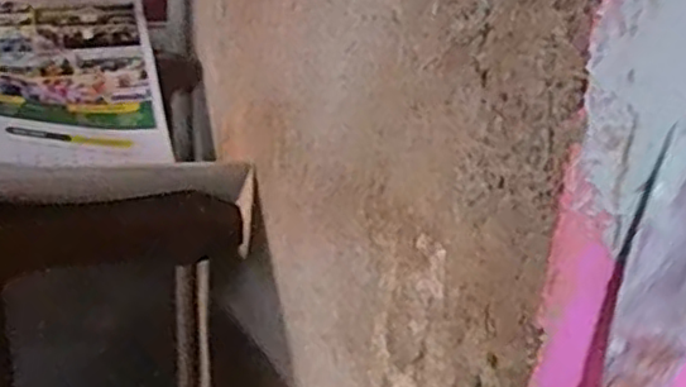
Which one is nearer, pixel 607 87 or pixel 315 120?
pixel 607 87

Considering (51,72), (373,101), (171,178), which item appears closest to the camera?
(373,101)

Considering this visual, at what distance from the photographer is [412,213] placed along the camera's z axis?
14.33 inches

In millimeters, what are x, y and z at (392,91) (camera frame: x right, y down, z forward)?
(23, -49, 375)

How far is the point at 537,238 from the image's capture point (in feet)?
0.867

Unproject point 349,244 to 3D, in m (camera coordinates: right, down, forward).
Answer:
(0.003, 0.030, 0.459)

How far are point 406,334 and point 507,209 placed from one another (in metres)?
0.123

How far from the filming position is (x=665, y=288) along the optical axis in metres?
0.262

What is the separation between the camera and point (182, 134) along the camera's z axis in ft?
4.125

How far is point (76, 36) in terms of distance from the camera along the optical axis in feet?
3.516

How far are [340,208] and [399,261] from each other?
3.91 inches

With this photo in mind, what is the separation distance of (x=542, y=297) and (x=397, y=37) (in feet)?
0.493

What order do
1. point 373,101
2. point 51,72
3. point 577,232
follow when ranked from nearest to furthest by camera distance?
1. point 577,232
2. point 373,101
3. point 51,72

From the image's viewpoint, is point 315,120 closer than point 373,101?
No

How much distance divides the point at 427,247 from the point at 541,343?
0.084 m

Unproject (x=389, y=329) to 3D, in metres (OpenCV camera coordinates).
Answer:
(0.023, 0.069, 0.408)

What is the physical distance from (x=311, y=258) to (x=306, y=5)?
0.582 feet

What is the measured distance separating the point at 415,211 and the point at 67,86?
767 millimetres

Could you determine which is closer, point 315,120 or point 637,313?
point 637,313

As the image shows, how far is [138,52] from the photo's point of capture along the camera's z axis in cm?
107.7

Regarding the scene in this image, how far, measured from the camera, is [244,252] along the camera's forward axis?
779 millimetres

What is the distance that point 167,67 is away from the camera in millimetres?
1129

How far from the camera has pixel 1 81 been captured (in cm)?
96.8
